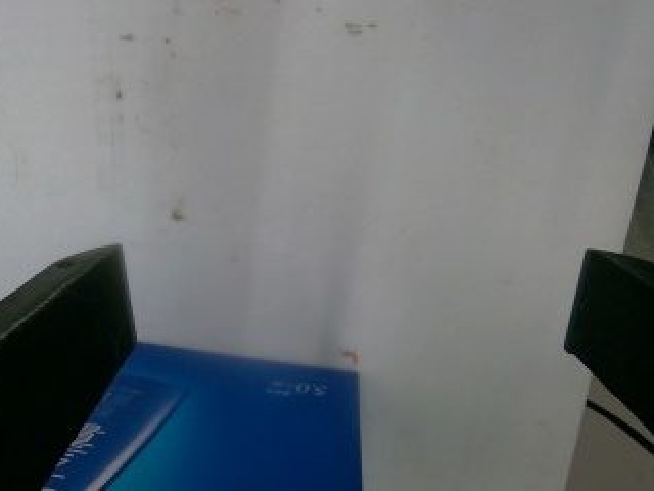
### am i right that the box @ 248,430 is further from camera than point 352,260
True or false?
False

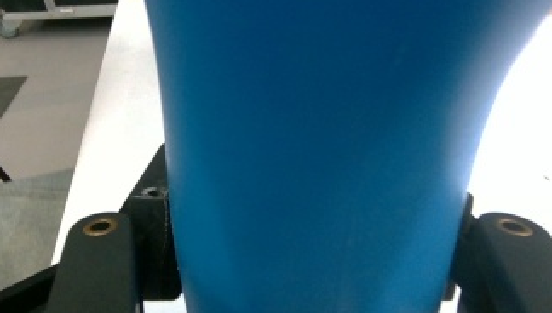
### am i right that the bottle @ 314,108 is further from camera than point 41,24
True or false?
False

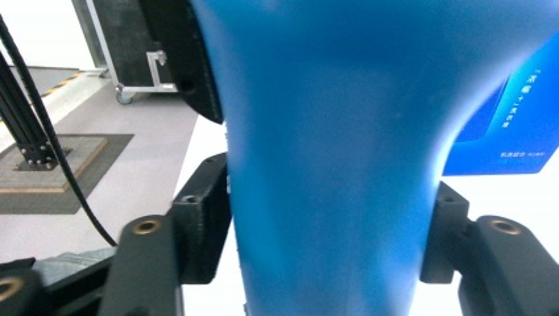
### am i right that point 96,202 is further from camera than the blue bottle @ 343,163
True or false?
True

